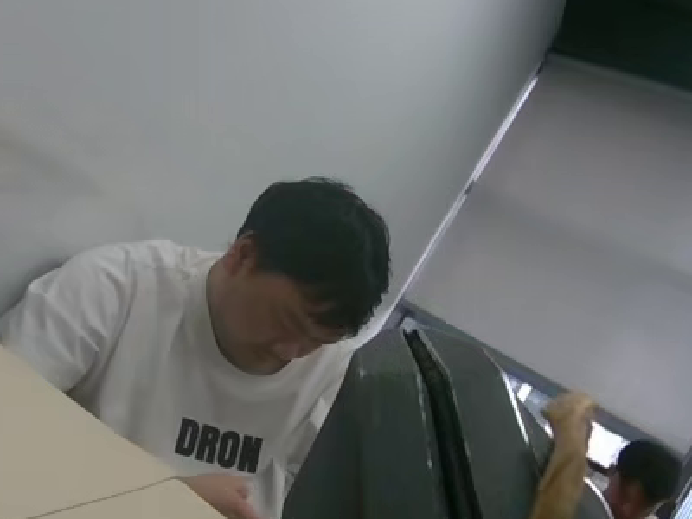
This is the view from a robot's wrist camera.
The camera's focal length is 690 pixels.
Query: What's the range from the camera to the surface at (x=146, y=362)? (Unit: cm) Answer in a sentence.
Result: The range from the camera to the surface at (x=146, y=362) is 92.3 centimeters.
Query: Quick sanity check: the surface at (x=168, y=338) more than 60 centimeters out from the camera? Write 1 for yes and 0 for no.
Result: 1
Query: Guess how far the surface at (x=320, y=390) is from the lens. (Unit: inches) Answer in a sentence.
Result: In camera coordinates, the surface at (x=320, y=390) has a depth of 39.9 inches.
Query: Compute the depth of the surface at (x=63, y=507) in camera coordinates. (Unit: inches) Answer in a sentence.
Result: In this image, the depth of the surface at (x=63, y=507) is roughly 19.0 inches.
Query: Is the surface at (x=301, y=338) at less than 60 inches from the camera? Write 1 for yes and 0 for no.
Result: 1
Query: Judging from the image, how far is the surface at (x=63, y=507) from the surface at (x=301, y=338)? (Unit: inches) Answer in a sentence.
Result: The segment joining the surface at (x=63, y=507) and the surface at (x=301, y=338) has a length of 15.4 inches.
